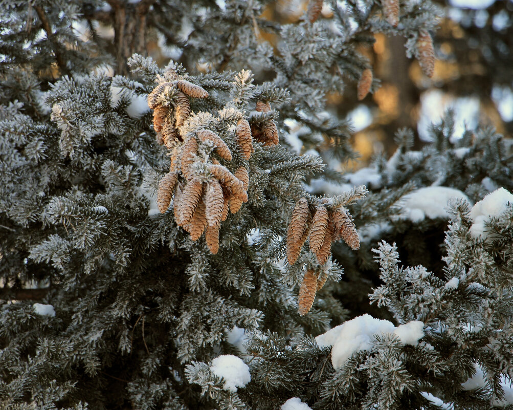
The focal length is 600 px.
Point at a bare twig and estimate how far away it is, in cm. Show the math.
Position in the image: (143, 338)
Edges: (142, 317), (148, 354)
Size in the image = √((148 − 142)² + (354 − 317)²) = 37 px
Physical size ≈ 5.5 cm
Depth = focal length × physical size ÷ size in the image = 600 × 5.5 ÷ 37 = 89.2 cm
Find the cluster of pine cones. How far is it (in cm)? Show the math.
Position in the image: (197, 164)
Edges: (174, 71), (217, 251)
Size in the image = √((217 − 174)² + (251 − 71)²) = 185 px
Physical size ≈ 20.6 cm
Depth = focal length × physical size ÷ size in the image = 600 × 20.6 ÷ 185 = 66.8 cm
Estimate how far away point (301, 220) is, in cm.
70.7
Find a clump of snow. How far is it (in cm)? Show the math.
Position in the image: (364, 336)
Edges: (318, 344), (423, 326)
Size in the image = √((423 − 318)² + (344 − 326)²) = 107 px
Physical size ≈ 13.1 cm
Depth = focal length × physical size ÷ size in the image = 600 × 13.1 ÷ 107 = 73.5 cm
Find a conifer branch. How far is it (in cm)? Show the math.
Position in the image: (51, 38)
Edges: (37, 5), (65, 73)
Size in the image = √((65 − 37)² + (73 − 5)²) = 74 px
Physical size ≈ 13.2 cm
Depth = focal length × physical size ÷ size in the image = 600 × 13.2 ÷ 74 = 107.0 cm
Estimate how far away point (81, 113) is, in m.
0.804
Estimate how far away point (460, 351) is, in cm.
69.1
